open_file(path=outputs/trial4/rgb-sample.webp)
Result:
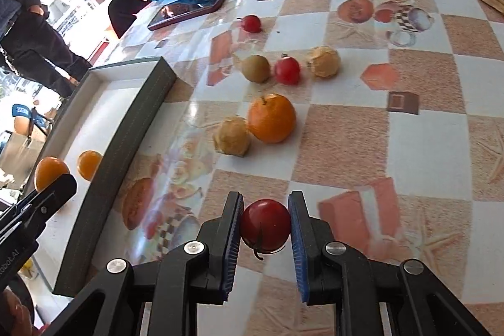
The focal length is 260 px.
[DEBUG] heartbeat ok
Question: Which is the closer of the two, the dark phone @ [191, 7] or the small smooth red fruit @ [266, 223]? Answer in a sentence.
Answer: The small smooth red fruit is closer.

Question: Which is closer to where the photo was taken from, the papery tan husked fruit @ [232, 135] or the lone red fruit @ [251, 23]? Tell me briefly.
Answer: The papery tan husked fruit, I think.

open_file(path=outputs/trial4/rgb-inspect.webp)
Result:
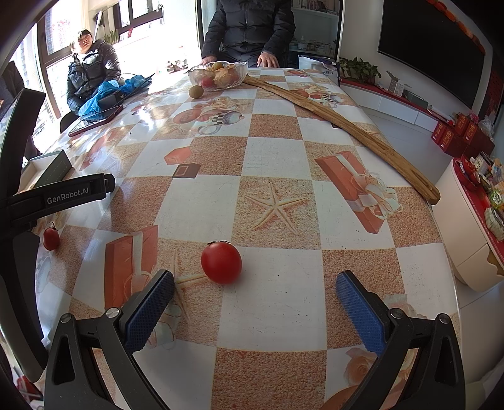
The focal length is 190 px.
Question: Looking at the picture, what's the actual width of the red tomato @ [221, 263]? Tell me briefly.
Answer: 0.023 metres, roughly.

